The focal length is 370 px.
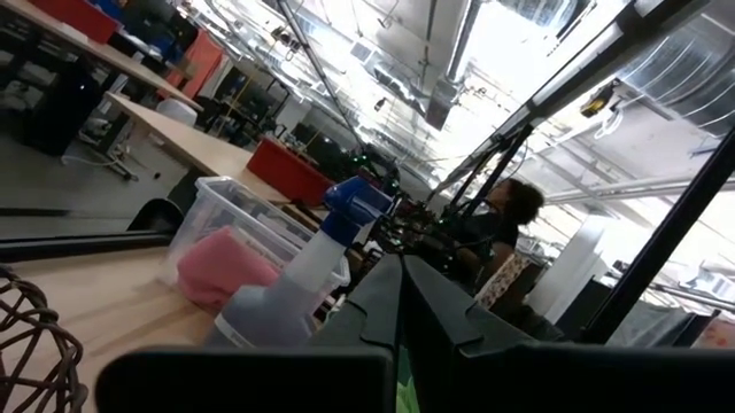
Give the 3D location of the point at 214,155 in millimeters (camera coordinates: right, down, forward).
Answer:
(-759, -265, 1808)

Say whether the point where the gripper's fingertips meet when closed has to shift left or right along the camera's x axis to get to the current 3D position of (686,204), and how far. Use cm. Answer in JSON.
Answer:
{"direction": "right", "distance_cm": 63.2}

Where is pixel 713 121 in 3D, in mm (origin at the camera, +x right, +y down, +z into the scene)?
(1909, -493, 2043)

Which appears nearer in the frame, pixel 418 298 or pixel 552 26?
pixel 418 298

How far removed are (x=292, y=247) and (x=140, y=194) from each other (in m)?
3.33

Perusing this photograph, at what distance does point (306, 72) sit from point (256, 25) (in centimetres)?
96.6

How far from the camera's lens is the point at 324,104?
5.42 m

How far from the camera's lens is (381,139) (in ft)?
17.69

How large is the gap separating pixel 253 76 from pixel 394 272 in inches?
230.01

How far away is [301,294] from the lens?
328mm

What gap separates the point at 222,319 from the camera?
32.5 cm

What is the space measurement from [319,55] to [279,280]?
5.61m

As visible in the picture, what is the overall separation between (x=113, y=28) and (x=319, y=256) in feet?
11.28

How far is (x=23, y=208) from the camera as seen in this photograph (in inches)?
79.12

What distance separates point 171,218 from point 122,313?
0.27m

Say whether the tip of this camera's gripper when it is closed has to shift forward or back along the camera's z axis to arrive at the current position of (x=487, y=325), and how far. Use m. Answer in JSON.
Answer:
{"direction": "back", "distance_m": 0.043}

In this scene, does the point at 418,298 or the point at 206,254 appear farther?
the point at 206,254

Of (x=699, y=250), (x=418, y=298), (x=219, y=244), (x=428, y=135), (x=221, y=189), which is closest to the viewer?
(x=418, y=298)

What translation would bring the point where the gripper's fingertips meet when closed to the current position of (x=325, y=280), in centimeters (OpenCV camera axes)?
(-5.1, 4.6, 23.5)

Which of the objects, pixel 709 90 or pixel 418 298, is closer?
pixel 418 298

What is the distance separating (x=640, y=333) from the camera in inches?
105.87

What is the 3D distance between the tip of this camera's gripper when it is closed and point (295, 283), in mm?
235

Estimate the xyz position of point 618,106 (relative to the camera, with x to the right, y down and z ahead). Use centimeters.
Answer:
(202.3, -84.4, 299.6)

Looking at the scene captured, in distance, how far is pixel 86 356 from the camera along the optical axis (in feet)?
1.09

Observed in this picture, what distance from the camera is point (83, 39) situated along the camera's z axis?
7.849 feet

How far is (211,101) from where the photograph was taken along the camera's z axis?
5.27 meters

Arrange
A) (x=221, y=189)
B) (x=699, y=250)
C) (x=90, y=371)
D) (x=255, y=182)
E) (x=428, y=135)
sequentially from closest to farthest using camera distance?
(x=90, y=371), (x=221, y=189), (x=255, y=182), (x=699, y=250), (x=428, y=135)
